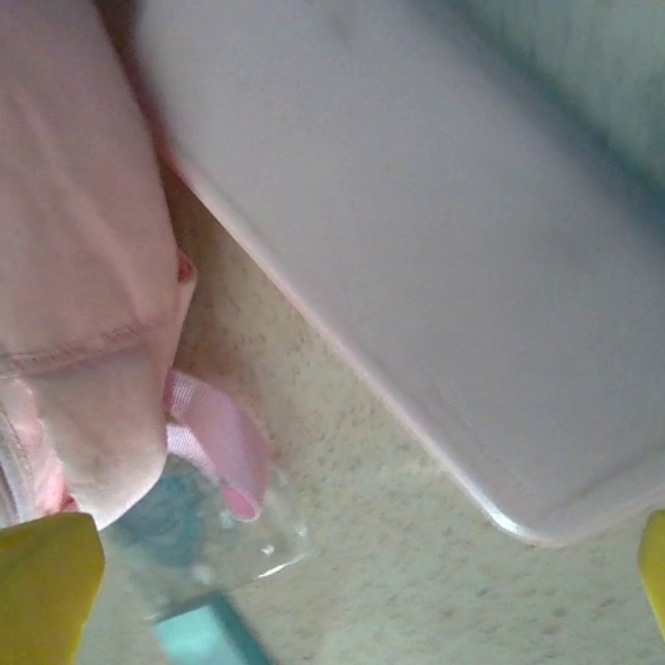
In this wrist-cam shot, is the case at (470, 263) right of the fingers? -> Yes
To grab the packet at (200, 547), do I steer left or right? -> Left!
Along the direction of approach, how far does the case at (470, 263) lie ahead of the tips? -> 7.0 cm along the approach axis.
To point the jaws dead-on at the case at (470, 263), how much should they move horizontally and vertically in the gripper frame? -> The sideways and vertical offset from the gripper's axis to the case at (470, 263) is 2.7 cm to the right and 2.6 cm up.
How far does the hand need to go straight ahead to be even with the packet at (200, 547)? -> That'd be 14.8 cm.
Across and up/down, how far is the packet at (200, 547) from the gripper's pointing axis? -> It's 9.1 cm to the left and 16.4 cm down in the gripper's frame.
